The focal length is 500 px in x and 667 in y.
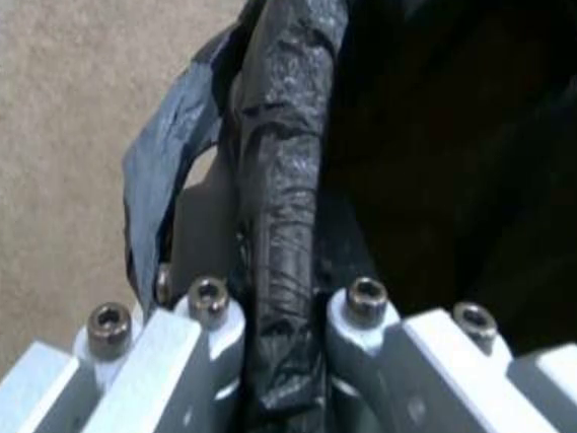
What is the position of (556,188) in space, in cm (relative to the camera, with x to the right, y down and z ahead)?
(10.4, -0.9, 21.2)

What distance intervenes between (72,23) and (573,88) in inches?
20.17

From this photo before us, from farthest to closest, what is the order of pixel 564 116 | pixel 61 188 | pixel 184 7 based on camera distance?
pixel 184 7, pixel 61 188, pixel 564 116

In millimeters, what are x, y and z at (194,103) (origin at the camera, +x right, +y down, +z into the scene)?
(-27, -24, 138)

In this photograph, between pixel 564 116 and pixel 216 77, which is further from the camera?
pixel 564 116

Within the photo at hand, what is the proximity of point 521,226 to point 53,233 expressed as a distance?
39.5cm

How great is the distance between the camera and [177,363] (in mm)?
80

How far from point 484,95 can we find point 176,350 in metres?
0.156

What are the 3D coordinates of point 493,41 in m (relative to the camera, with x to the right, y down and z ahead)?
(0.072, -0.047, 0.187)

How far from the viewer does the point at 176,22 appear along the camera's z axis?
0.611 metres

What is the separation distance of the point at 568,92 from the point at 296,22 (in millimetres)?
131

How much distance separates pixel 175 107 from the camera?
140 millimetres

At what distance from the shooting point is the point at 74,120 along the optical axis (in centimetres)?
50.0

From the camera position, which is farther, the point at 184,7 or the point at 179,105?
the point at 184,7

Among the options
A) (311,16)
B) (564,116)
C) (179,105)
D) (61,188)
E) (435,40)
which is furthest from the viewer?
(61,188)

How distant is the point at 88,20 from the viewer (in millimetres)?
552

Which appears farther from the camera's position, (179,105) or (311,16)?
(179,105)

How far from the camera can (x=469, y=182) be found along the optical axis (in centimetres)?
21.5

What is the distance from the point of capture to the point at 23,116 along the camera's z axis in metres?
0.476

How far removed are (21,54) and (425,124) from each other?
1.531 ft

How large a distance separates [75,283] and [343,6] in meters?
0.401

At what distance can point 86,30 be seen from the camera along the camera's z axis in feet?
1.792

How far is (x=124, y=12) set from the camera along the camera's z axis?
0.578 meters
